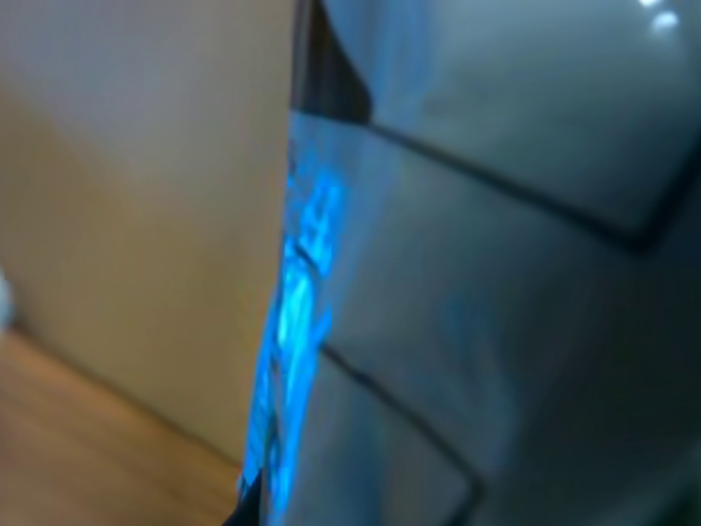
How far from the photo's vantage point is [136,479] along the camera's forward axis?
0.29 meters

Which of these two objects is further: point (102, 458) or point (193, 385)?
point (193, 385)

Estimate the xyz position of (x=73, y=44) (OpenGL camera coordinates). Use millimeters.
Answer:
(-101, 80, -166)

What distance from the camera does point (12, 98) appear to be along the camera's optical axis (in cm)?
17.8

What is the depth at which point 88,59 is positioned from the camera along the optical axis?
17.0 cm

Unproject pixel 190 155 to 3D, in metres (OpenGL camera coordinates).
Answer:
(-0.069, 0.046, -0.200)

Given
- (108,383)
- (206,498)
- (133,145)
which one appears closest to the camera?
(133,145)

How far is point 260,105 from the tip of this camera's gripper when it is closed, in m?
0.14

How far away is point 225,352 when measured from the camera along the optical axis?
29.1 cm

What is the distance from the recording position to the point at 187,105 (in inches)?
7.28

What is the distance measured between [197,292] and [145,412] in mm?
123

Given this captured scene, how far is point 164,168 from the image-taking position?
0.666ft

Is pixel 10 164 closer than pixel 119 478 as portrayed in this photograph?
Yes

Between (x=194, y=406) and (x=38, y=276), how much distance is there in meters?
0.14

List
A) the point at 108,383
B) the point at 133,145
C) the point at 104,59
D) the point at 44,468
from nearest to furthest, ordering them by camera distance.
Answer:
the point at 104,59 < the point at 133,145 < the point at 44,468 < the point at 108,383

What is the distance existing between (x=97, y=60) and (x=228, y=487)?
312mm

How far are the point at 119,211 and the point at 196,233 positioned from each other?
0.120 ft

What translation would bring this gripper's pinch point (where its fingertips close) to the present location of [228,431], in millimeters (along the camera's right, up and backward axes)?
(-88, -94, -260)

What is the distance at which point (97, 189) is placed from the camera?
0.679 ft

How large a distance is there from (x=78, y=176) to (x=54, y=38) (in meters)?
0.06

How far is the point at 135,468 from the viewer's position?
0.29m

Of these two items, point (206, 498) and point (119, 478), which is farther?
point (206, 498)

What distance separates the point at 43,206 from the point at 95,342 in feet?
0.33

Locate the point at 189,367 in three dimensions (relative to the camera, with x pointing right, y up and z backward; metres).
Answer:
(-0.104, -0.067, -0.299)

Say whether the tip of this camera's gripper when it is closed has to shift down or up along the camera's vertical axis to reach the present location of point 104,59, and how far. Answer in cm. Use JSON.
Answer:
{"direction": "up", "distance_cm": 11.1}

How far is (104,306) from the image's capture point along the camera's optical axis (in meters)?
0.26
